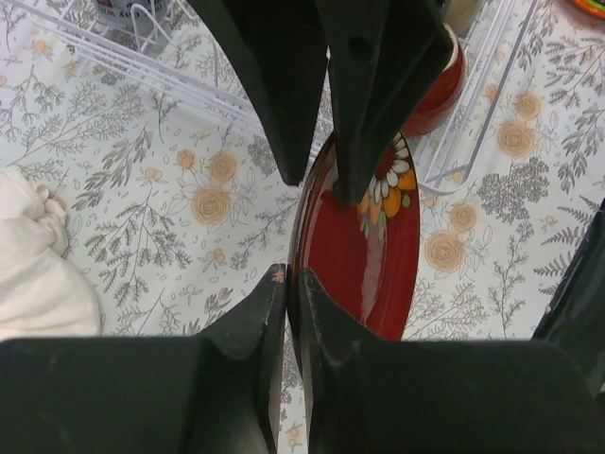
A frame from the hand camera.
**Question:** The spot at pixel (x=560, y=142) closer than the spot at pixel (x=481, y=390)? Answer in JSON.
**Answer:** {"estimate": false}

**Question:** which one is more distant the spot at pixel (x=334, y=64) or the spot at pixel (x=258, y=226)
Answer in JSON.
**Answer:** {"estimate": "spot at pixel (x=258, y=226)"}

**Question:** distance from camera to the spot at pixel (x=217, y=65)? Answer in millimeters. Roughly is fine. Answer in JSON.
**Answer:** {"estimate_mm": 399}

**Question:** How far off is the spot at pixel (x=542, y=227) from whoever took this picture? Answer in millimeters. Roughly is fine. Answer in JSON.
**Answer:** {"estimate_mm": 375}

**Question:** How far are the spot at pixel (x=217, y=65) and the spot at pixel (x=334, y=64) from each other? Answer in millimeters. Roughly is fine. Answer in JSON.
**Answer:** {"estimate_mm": 315}

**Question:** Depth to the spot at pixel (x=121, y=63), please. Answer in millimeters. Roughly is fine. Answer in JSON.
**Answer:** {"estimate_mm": 398}

